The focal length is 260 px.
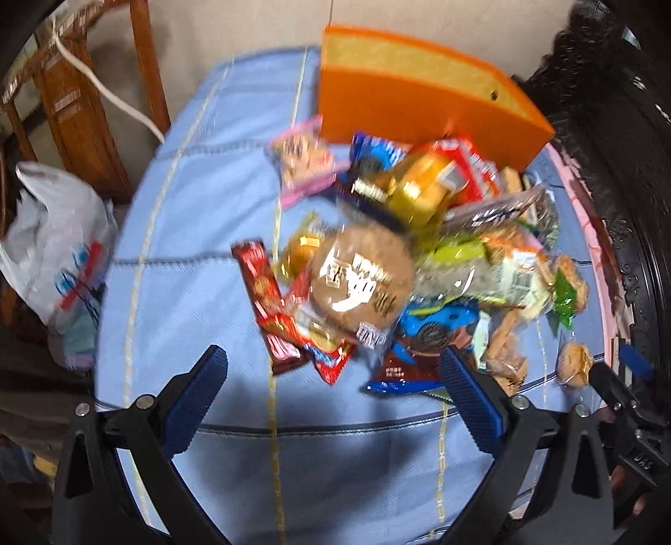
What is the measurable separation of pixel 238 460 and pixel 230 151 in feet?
1.15

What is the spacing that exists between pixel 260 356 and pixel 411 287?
0.14m

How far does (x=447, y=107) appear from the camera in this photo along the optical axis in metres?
0.23

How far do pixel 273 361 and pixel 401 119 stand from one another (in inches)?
11.43

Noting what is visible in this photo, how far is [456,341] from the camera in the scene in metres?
0.17

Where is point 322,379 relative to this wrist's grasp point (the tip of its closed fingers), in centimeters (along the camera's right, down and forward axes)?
(-0.8, 5.5, 7.7)

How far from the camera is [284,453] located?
0.595 ft

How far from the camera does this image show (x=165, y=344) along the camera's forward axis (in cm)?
20.3

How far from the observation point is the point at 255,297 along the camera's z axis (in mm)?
218

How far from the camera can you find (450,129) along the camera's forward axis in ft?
0.85

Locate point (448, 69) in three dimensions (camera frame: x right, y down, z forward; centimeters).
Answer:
(21.6, -38.3, 32.8)

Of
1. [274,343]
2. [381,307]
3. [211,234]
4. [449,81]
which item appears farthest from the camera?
[449,81]

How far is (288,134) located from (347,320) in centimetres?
22.1

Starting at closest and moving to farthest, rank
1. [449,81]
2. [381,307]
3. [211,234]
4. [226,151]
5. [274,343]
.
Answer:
[381,307] < [274,343] < [211,234] < [226,151] < [449,81]

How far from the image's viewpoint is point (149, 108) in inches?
12.37

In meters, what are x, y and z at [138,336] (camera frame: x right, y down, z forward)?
(-0.197, 0.063, 0.201)

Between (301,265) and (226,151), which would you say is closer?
(301,265)

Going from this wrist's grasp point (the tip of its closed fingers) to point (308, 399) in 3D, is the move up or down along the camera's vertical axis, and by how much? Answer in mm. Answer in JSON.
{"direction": "down", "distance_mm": 72}

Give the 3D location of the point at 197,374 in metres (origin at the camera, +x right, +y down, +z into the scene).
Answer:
(-0.050, 0.037, 0.081)

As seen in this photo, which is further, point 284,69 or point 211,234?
point 284,69

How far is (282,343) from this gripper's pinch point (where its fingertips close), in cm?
8.4

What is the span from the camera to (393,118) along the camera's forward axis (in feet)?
0.83

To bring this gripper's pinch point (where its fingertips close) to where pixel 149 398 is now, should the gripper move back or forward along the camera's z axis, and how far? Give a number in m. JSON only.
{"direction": "back", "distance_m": 0.068}

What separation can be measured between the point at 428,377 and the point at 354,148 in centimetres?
24.7

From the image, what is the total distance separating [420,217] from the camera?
7.42 inches

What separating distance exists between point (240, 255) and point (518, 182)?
37.1 cm
